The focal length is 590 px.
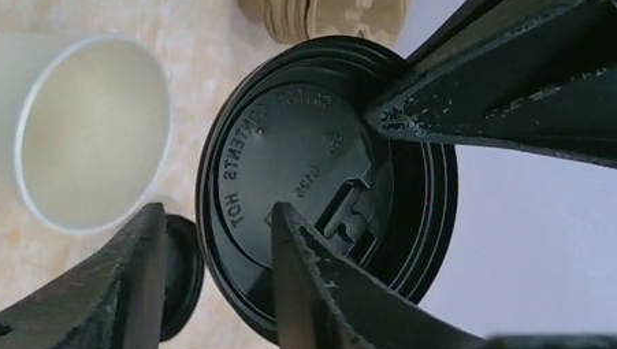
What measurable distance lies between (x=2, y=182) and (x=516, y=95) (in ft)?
0.63

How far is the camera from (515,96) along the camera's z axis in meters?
0.17

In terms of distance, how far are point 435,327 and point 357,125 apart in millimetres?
118

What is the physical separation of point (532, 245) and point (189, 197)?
1.423ft

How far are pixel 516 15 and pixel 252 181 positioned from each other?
82mm

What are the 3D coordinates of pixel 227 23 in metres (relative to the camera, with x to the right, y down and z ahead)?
(-0.069, -0.127, 0.487)

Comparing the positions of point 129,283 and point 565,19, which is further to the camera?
point 565,19

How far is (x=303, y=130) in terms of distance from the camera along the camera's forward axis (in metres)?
0.18

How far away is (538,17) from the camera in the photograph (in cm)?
14.9

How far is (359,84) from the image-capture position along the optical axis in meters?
0.19

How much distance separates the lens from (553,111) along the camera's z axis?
0.17m

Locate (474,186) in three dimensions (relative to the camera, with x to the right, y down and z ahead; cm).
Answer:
(20.3, 1.4, 77.2)

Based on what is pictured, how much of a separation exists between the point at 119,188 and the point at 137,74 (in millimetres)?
56

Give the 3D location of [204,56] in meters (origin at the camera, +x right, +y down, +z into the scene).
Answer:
(-0.085, -0.096, 0.471)

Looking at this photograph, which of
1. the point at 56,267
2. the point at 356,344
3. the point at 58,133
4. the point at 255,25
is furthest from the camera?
the point at 255,25

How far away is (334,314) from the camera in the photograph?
8.3 cm

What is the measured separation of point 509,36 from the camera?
0.511 feet

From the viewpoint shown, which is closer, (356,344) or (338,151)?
(356,344)

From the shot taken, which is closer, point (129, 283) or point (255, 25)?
point (129, 283)

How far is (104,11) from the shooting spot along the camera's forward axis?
1.196 feet

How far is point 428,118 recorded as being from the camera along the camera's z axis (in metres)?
0.18

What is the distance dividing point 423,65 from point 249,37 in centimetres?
36.6

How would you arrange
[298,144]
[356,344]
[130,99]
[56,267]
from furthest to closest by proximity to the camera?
[56,267] > [130,99] > [298,144] > [356,344]
